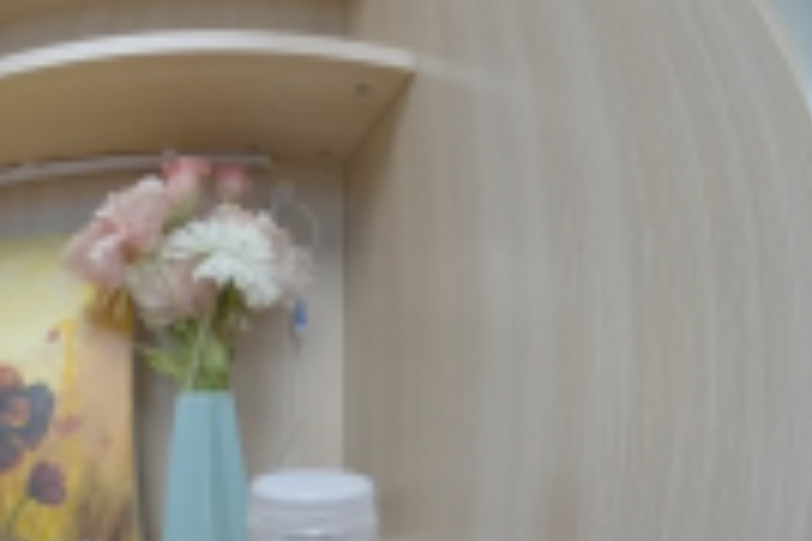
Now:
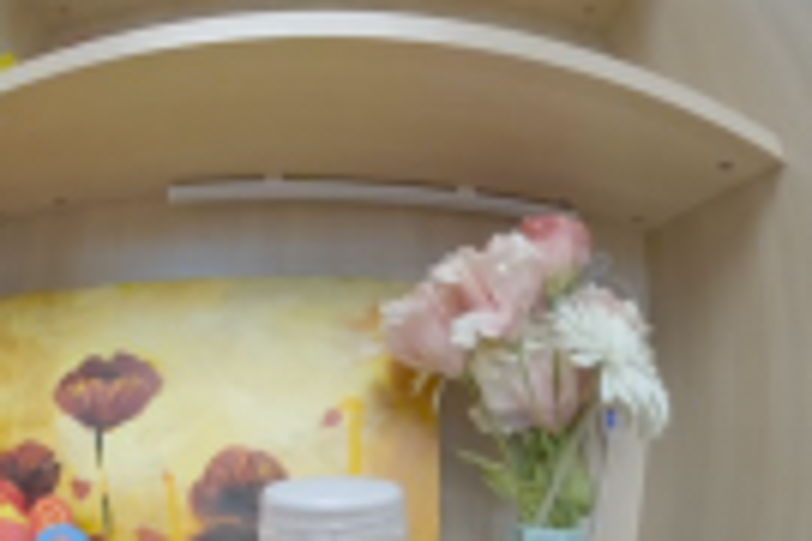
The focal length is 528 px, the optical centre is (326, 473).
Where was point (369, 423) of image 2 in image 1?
[79, 335]
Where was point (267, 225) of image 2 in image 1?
[27, 200]
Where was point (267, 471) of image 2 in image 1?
[11, 380]
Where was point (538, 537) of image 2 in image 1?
[187, 403]
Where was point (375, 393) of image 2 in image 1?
[85, 313]
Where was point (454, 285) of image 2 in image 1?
[105, 219]
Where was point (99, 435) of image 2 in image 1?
out of view
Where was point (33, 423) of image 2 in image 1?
out of view
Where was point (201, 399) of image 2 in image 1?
out of view
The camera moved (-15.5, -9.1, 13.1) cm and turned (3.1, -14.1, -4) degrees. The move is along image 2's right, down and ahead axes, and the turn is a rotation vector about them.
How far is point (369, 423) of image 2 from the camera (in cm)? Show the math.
Same point in image 1: (79, 335)
Lens distortion: too large to triangulate
Depth by eye ≈ 42.6 cm
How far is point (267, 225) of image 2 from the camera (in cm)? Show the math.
Same point in image 1: (27, 200)
Lens distortion: too large to triangulate
Depth by eye ≈ 47.5 cm
